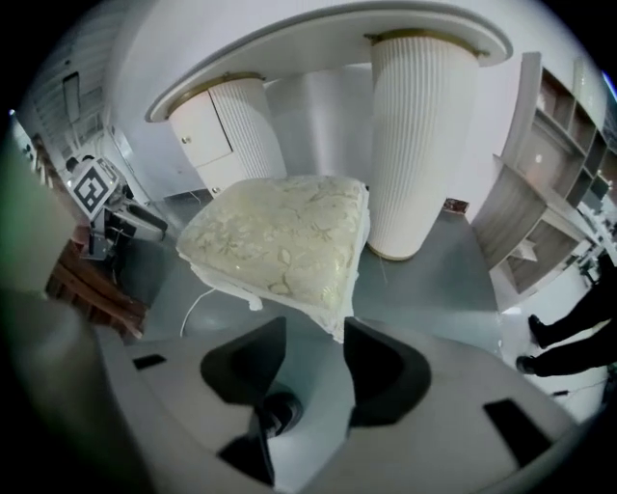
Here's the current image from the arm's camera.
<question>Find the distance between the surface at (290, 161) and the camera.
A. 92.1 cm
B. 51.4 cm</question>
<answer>A.</answer>
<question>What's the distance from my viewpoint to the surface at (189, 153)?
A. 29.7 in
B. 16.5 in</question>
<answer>B.</answer>
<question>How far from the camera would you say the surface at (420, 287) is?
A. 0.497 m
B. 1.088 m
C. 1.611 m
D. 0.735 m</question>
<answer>A.</answer>
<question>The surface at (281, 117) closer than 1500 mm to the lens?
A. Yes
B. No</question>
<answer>A.</answer>
